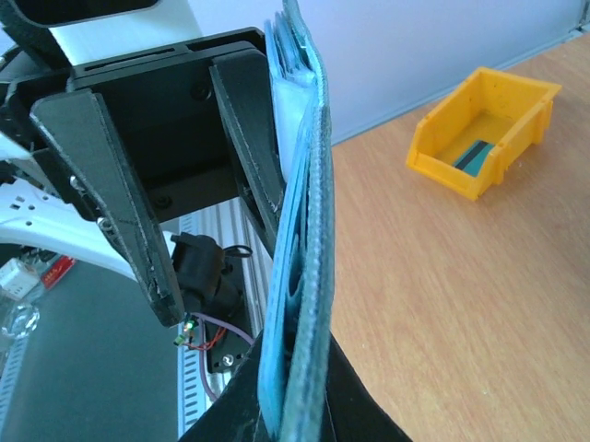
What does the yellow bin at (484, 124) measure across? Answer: 128 millimetres.
